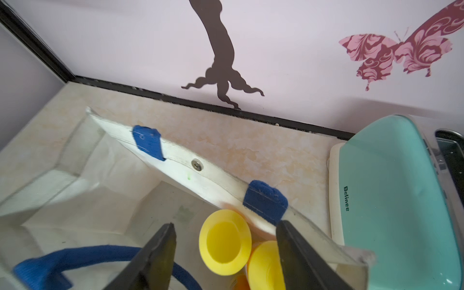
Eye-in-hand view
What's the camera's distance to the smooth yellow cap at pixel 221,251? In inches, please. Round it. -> about 6 inches
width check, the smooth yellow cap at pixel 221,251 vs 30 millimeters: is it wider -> yes
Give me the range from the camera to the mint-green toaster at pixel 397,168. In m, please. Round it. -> about 0.23 meters
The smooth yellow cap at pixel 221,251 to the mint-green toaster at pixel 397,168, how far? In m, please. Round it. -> about 0.26 meters
